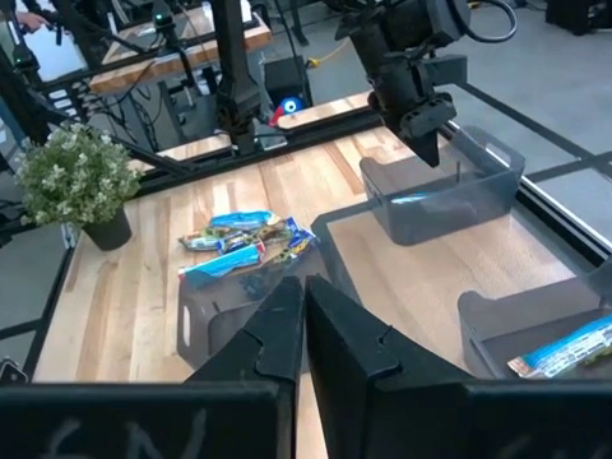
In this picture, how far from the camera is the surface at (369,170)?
642 mm.

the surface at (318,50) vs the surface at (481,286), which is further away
The surface at (318,50).

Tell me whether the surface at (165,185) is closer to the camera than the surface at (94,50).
Yes.

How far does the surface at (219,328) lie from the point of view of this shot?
538 mm.

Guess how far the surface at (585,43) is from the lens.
2977 mm.

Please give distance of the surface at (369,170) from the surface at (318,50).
3686 mm.

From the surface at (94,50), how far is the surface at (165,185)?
1481 mm.

